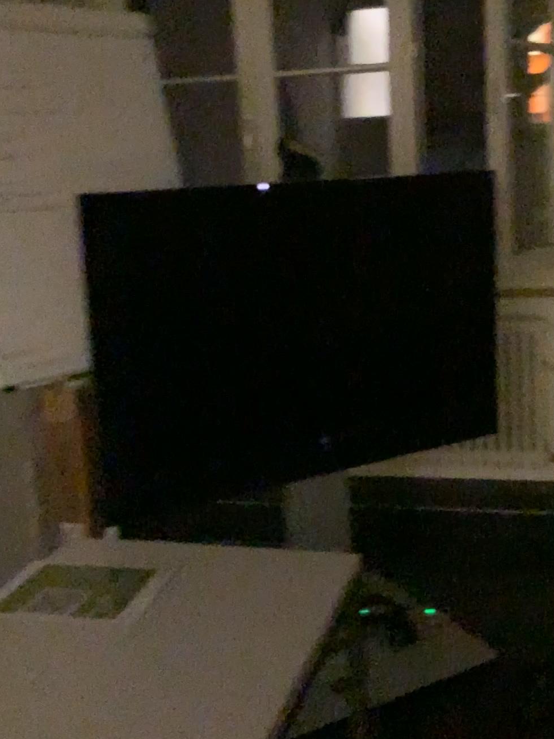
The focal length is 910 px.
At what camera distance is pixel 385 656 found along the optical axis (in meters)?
2.69

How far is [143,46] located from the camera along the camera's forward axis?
286 centimetres

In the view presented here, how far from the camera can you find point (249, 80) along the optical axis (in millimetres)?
3649

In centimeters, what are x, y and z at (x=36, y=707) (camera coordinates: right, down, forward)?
(-33, 46, 132)

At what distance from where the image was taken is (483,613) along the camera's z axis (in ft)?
9.55

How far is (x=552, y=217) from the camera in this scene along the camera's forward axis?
11.4 ft

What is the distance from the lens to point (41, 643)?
1.49m

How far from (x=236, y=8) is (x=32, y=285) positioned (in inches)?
66.3

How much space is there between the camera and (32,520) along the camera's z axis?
3345 mm

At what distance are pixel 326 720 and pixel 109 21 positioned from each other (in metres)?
2.09

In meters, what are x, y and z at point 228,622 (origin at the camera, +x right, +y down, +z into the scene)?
(-0.08, 0.40, 1.50)

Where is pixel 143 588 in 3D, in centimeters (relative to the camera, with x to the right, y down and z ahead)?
(-23, 38, 164)

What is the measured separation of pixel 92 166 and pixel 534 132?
166cm

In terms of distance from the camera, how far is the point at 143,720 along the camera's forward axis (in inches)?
50.0

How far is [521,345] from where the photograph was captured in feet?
11.6

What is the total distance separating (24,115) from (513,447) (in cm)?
222
